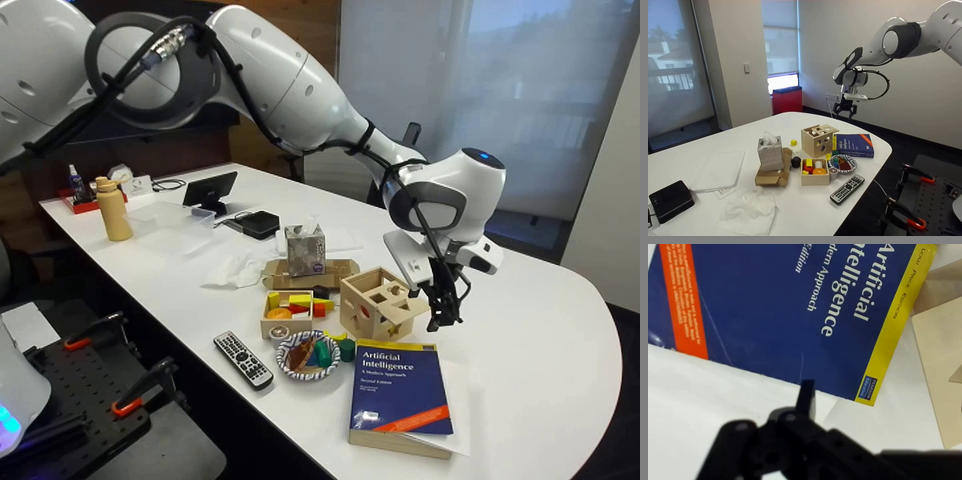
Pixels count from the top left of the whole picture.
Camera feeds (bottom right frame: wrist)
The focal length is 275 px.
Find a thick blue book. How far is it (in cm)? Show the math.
Location: (764, 297)
Edge pixels: (654, 251), (906, 322)
Span in the image = √((906 - 654)² + (322 - 251)²) = 262 px
Real span ≈ 24.2 cm
Depth = focal length × real span / span in the image = 275 × 24.2 / 262 = 25.4 cm
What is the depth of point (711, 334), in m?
0.25
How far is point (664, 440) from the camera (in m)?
0.31
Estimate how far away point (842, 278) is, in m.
0.27
